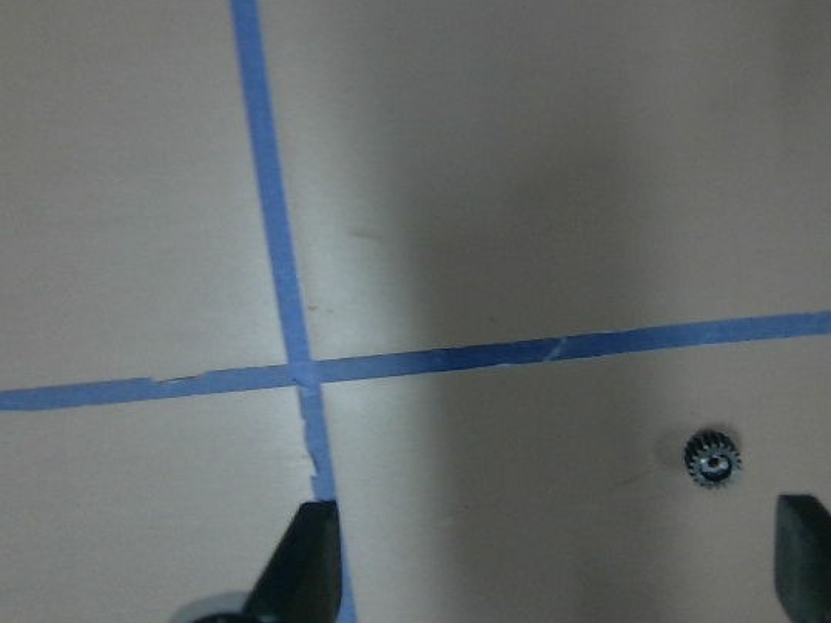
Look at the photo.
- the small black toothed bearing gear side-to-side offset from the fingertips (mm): right 76
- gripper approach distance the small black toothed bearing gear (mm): 131
